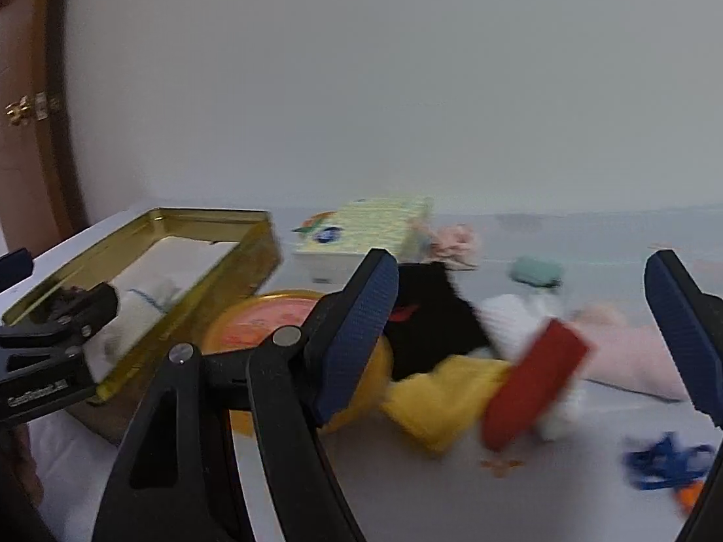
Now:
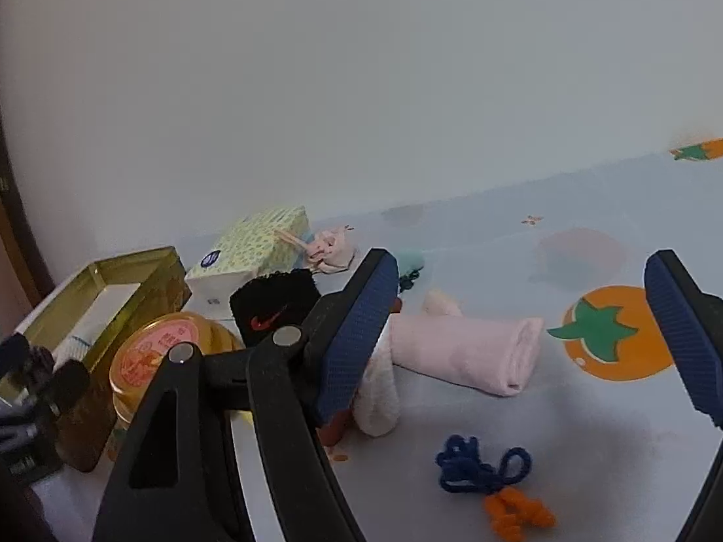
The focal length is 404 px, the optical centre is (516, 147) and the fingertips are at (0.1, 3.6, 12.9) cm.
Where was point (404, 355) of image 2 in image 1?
[570, 361]
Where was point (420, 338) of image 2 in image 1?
[592, 346]
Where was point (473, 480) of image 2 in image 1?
[665, 476]
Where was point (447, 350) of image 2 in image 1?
[626, 358]
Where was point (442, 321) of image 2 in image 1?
[613, 330]
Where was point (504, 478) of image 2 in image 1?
[690, 473]
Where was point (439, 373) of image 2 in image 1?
[611, 379]
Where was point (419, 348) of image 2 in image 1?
[591, 355]
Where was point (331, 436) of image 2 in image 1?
[496, 438]
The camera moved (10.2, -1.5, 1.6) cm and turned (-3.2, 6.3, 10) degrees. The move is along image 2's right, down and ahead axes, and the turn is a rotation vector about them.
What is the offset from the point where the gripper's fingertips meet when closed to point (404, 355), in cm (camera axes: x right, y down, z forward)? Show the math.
Match in image 1: (570, 361)
Lens distortion: too large to triangulate
Depth by eye ~ 22.4 cm
Right of the camera ~ -7.1 cm
Down from the camera ~ 13.1 cm
Offset = (right, down, depth) - fingertips = (-7.1, 13.1, 22.4) - (0.1, 3.6, 12.9) = (-7.2, 9.5, 9.5) cm
Between the fingers? no
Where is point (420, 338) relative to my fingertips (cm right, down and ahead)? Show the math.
Match in image 1: (592, 346)
Lens distortion: too large to triangulate
Depth by eye ~ 22.7 cm
Right of the camera ~ -6.0 cm
Down from the camera ~ 11.9 cm
Offset = (right, down, depth) - fingertips = (-6.0, 11.9, 22.7) - (0.1, 3.6, 12.9) = (-6.1, 8.3, 9.8) cm
Between the fingers? no
